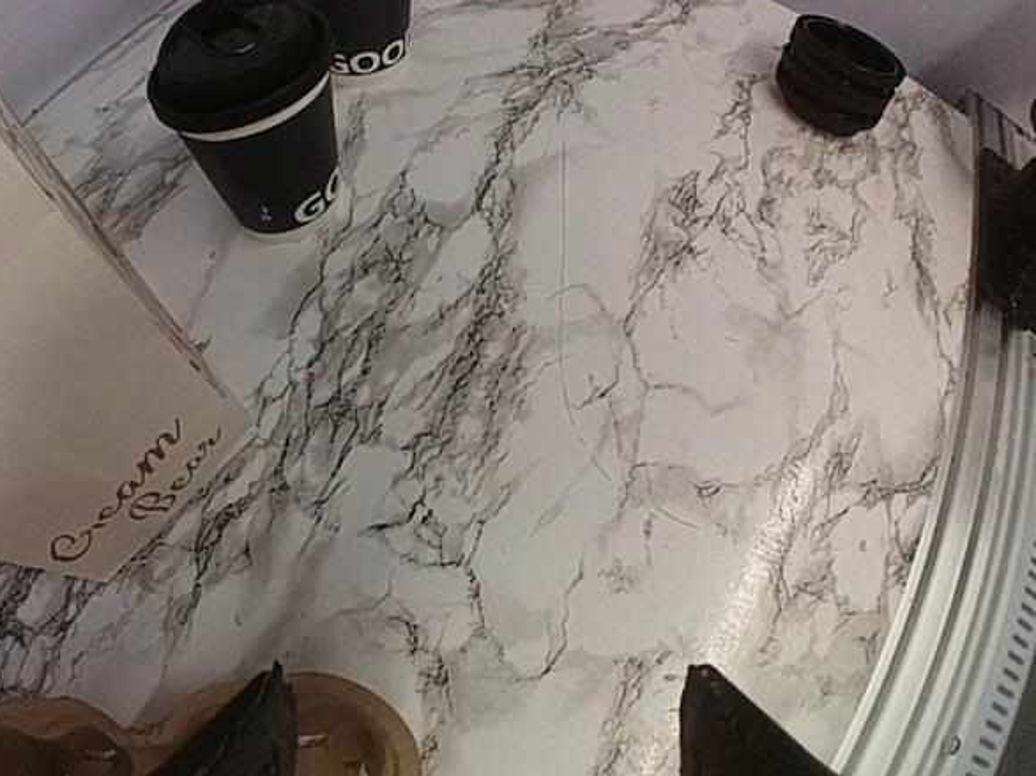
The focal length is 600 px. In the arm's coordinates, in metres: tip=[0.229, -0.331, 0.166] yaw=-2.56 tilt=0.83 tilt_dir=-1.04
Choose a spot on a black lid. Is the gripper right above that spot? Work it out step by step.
Black lid: at (241, 55)
Where the gripper would land: (473, 663)
Gap right in the picture ≈ -0.098 m
Gap up in the picture ≈ 0.228 m
Picture right, in the arm's axes = (cos(yaw), sin(yaw)) = (cos(-2.56), sin(-2.56)) = (-0.836, -0.549)
Picture up, in the arm's axes = (-sin(yaw), cos(yaw)) = (0.549, -0.836)
Move = gap right × picture right + gap up × picture up = -0.098 × (-0.836, -0.549) + 0.228 × (0.549, -0.836) = (0.207, -0.137) m
Goal = tip + move = (0.229, -0.331) + (0.207, -0.137) = (0.436, -0.468) m
Distance to move = √(0.207² + (-0.137)²) = 0.248 m
Lined up (within 0.02 m)? 0.248 ≥ 0.02, so no
